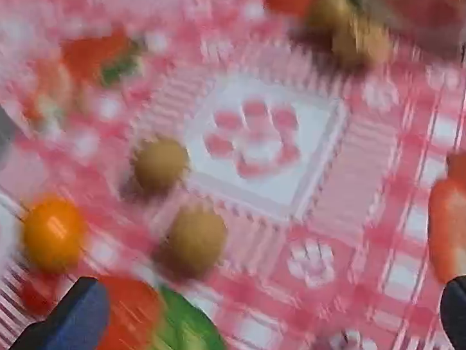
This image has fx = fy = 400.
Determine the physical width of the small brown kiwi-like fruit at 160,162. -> It's about 2.7 cm across.
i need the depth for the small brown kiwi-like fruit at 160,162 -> 16.7 cm from the camera.
